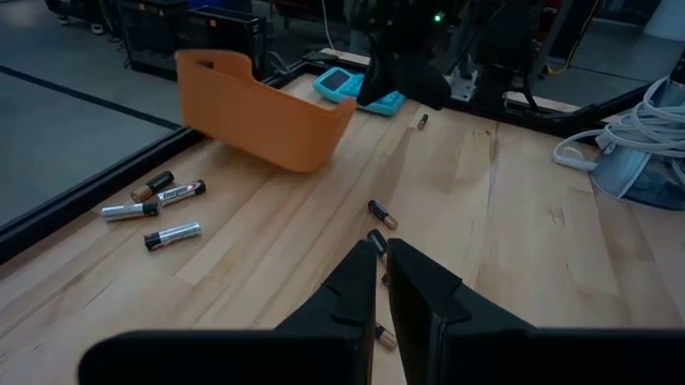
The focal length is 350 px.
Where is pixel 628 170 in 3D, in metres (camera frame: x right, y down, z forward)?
(0.378, -0.033, 0.456)

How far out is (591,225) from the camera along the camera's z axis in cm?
41.7

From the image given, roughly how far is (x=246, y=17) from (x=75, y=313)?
2.32 m

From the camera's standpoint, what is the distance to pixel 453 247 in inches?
14.34

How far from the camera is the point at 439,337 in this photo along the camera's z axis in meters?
0.06

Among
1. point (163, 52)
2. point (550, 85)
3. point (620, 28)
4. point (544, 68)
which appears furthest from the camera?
point (620, 28)

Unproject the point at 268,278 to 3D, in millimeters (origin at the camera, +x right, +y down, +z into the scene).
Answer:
(-69, 75, 312)

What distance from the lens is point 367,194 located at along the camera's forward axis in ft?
1.38

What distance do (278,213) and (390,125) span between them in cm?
27.4

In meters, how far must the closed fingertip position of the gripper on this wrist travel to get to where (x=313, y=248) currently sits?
0.24

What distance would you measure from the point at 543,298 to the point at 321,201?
0.803ft

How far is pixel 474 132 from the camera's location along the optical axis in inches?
22.87

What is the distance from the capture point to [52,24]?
334.4 centimetres

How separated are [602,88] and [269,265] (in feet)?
12.82

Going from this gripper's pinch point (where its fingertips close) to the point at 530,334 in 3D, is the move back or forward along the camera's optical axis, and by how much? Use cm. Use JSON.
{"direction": "back", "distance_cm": 7.4}

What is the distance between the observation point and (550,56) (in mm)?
3452

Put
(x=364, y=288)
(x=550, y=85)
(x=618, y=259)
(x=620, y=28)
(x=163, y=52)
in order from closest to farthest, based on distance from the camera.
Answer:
1. (x=364, y=288)
2. (x=618, y=259)
3. (x=163, y=52)
4. (x=550, y=85)
5. (x=620, y=28)

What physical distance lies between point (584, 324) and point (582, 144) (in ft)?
1.25

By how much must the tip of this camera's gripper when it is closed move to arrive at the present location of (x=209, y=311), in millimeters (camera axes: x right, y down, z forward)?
(-120, 75, 170)

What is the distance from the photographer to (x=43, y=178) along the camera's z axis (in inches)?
64.09

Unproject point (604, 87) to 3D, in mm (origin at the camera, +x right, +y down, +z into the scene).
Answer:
(2430, -1014, 3209)

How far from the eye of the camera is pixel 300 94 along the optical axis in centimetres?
62.3

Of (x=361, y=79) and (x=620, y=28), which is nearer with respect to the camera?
(x=361, y=79)

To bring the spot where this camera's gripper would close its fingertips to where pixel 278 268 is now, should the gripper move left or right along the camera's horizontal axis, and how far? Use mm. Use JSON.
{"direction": "left", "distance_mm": 71}

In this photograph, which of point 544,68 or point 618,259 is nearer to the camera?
point 618,259

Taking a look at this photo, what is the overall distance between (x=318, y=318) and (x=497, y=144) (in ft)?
1.84

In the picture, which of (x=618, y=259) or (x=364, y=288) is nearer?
(x=364, y=288)
